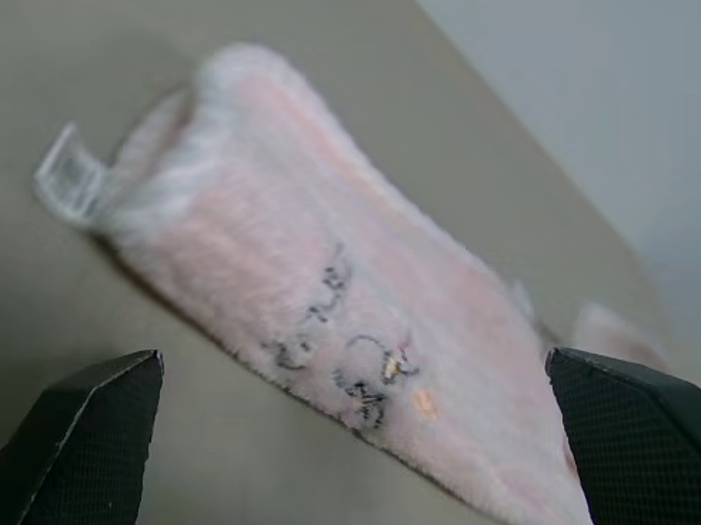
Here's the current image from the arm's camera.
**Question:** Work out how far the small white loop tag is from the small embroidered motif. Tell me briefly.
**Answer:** That's roughly 7.9cm.

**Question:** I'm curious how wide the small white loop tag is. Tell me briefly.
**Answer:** Probably around 1.3cm.

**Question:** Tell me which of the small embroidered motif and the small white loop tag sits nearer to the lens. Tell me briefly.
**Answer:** Closer: the small white loop tag

